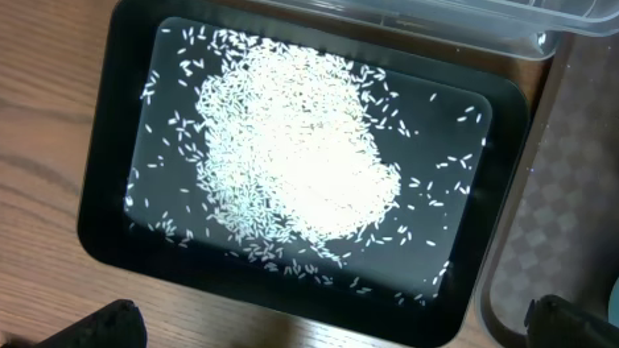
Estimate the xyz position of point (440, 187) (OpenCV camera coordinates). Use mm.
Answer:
(94, 10, 305)

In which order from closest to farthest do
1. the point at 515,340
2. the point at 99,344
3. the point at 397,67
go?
1. the point at 99,344
2. the point at 397,67
3. the point at 515,340

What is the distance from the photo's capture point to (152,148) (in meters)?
0.324

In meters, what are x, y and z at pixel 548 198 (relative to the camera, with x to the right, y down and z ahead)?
(0.172, 0.017, 0.299)

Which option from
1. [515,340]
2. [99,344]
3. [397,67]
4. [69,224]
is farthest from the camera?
[69,224]

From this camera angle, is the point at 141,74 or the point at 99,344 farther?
the point at 141,74

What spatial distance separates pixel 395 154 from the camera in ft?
1.000

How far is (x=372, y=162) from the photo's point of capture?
0.307 m

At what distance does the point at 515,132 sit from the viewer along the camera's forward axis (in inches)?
11.15

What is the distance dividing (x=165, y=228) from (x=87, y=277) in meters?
0.081

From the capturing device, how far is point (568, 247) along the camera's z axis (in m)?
0.302

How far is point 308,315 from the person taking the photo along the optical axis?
11.94 inches

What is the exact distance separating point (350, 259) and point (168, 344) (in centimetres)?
16.6

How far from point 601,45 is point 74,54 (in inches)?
14.81

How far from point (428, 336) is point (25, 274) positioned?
0.320 m

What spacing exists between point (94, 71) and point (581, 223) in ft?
1.227

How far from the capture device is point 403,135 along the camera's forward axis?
0.302 metres

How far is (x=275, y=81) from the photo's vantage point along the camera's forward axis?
306mm

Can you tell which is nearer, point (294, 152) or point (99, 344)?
point (99, 344)

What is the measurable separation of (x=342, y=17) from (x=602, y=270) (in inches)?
10.35

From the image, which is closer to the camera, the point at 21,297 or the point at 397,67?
the point at 397,67

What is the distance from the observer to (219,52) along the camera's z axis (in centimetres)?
30.8

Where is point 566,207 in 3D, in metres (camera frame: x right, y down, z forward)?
(0.185, 0.024, 0.298)
